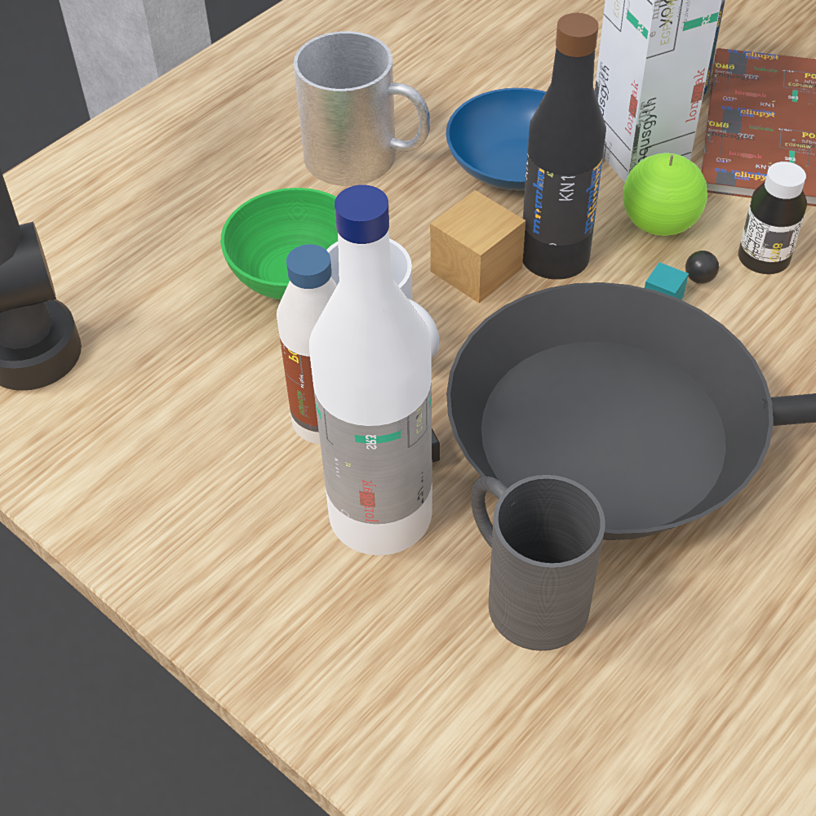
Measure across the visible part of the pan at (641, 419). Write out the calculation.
Real size ≈ 23.8 cm
Edge pixels: (472, 332), (752, 476)
Apparent size = √((752 − 472)² + (476 − 332)²) = 315 px
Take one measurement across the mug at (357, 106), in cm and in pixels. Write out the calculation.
Real size ≈ 11.2 cm
Edge pixels: (298, 113), (424, 100)
Apparent size = √((424 − 298)² + (113 − 100)²) = 127 px
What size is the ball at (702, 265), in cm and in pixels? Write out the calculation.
Real size ≈ 2.7 cm
Edge pixels: (702, 250), (702, 283)
Apparent size = 283 − 250 = 33 px
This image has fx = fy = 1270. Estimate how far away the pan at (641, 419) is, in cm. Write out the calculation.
Depth = focal length × real size ÷ apparent size = 1270 × 23.8 ÷ 315 = 96.0 cm
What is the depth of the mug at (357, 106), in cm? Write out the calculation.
Depth = focal length × real size ÷ apparent size = 1270 × 11.2 ÷ 127 = 112.0 cm
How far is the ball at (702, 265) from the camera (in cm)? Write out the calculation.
Depth = focal length × real size ÷ apparent size = 1270 × 2.7 ÷ 33 = 103.9 cm
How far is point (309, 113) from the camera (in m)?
1.12
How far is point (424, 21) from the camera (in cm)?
132.5
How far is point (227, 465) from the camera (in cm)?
96.7
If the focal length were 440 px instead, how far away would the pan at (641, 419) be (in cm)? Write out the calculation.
Depth = focal length × real size ÷ apparent size = 440 × 23.8 ÷ 315 = 33.2 cm
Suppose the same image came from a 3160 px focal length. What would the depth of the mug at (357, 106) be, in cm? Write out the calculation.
Depth = focal length × real size ÷ apparent size = 3160 × 11.2 ÷ 127 = 278.7 cm
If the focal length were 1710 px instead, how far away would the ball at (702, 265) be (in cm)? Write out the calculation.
Depth = focal length × real size ÷ apparent size = 1710 × 2.7 ÷ 33 = 139.9 cm
